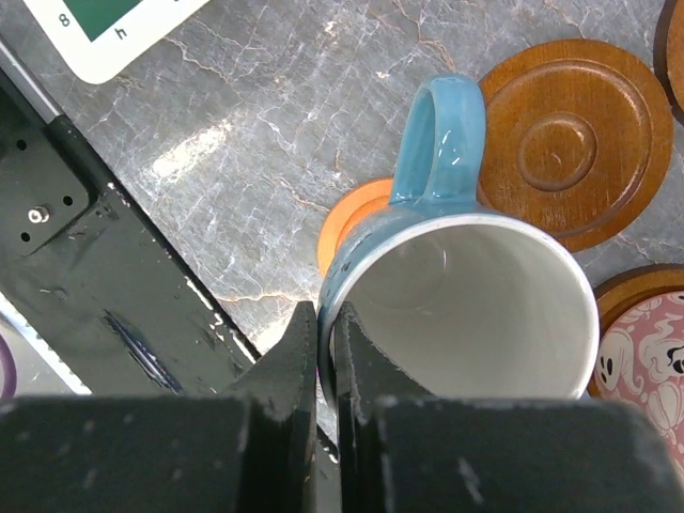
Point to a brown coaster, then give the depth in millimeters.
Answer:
[578, 140], 241 millimeters

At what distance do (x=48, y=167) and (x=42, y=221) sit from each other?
0.034 meters

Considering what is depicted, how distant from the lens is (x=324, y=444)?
9.0 cm

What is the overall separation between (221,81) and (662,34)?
0.734 ft

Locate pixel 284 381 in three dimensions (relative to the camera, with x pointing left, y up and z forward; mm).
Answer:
(10, -23, 83)

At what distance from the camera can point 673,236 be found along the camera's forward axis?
257 mm

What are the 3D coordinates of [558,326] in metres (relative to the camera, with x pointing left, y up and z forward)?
(-0.066, -0.021, 0.141)

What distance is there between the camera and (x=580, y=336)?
13.2 cm

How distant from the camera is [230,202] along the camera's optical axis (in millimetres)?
273

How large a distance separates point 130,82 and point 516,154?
0.217 meters

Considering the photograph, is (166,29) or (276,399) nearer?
(276,399)

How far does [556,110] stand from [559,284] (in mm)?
139

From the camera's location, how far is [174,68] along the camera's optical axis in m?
0.253

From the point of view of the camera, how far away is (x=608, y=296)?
25.9cm

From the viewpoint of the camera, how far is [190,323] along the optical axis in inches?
11.73

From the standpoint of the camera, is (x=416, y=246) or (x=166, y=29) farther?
(x=166, y=29)

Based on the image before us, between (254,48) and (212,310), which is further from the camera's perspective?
(212,310)

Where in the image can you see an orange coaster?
(354, 219)

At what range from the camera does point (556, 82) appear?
23.1 centimetres
